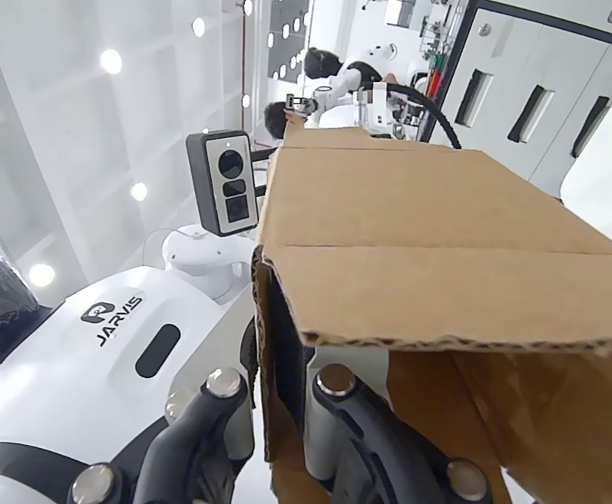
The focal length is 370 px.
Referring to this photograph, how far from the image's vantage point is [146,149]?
185.33 inches

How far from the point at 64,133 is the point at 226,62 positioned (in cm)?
309.2

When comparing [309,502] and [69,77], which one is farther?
[69,77]

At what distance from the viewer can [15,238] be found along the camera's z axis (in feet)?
11.69

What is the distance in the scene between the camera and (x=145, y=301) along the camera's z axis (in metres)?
0.41

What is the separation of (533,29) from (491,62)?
96mm

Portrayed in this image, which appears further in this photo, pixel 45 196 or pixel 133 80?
pixel 133 80

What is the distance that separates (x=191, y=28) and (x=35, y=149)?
280.4 cm

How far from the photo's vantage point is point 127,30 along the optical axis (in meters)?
4.20

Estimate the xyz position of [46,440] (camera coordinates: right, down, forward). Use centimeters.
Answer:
(-24.4, 17.5, 31.8)

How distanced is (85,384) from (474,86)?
94.8cm

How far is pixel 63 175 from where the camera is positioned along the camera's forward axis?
12.194 feet

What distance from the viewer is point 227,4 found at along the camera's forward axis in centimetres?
573.2

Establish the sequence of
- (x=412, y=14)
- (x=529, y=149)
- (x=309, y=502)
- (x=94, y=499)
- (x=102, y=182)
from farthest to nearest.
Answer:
1. (x=412, y=14)
2. (x=102, y=182)
3. (x=529, y=149)
4. (x=309, y=502)
5. (x=94, y=499)

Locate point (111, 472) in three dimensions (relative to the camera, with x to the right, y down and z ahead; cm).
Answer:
(-3.8, 4.3, 6.6)

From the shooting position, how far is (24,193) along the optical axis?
3613 mm

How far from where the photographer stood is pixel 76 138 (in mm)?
3822

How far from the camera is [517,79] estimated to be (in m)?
0.84

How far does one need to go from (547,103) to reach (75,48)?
4.32 metres

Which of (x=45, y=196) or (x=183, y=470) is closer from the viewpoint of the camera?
(x=183, y=470)

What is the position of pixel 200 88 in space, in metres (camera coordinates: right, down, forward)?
(-1.551, -2.323, 5.507)

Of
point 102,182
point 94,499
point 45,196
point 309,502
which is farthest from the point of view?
point 102,182

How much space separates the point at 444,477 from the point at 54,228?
14.837 feet
